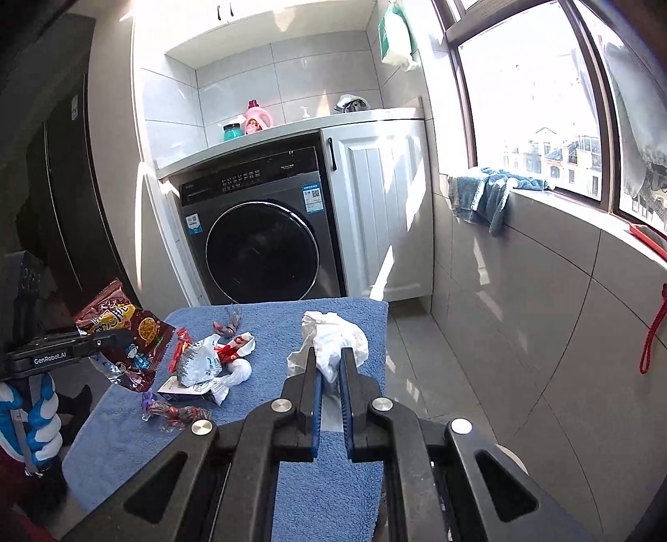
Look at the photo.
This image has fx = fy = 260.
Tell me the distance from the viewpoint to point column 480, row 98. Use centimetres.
58.7
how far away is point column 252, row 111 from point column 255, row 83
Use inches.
9.5
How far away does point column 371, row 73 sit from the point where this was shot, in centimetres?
112.2
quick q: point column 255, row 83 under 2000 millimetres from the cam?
Yes
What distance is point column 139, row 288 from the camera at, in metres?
1.003
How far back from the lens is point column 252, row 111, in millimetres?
1161
